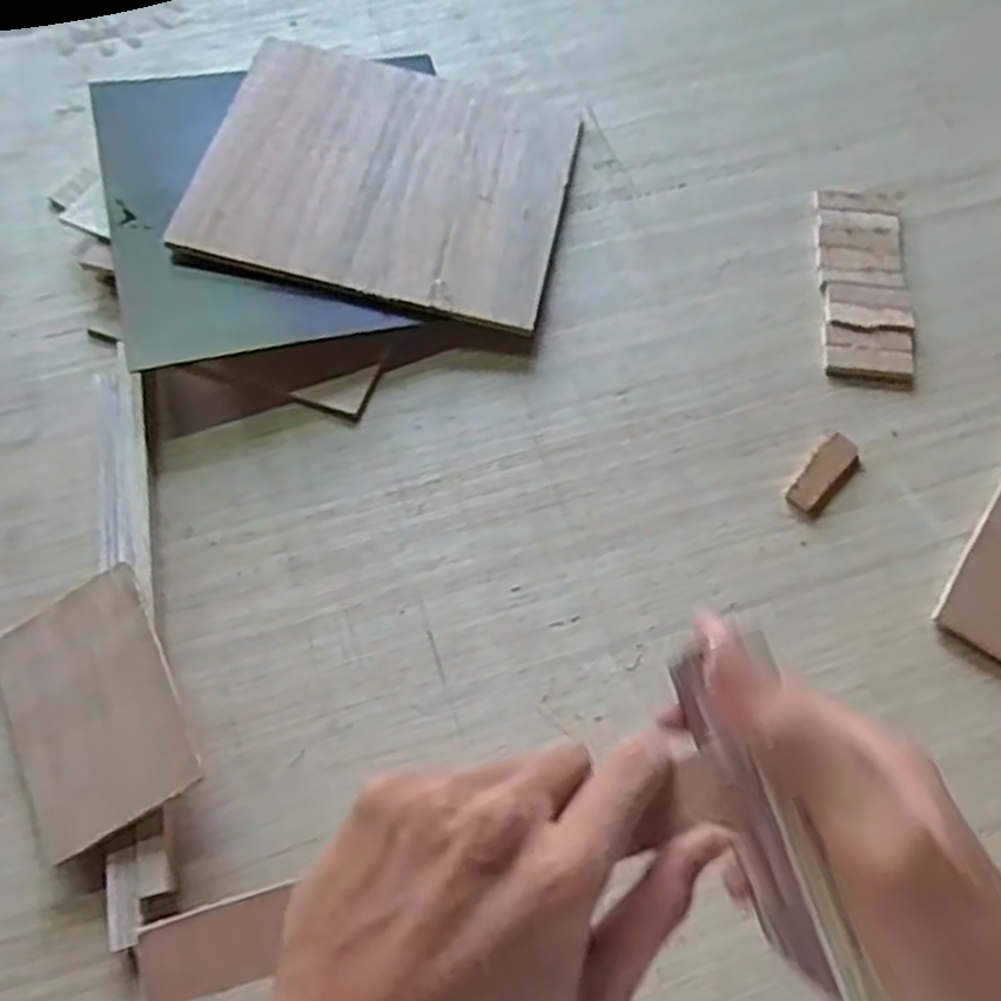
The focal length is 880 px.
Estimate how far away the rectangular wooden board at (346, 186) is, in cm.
73.7
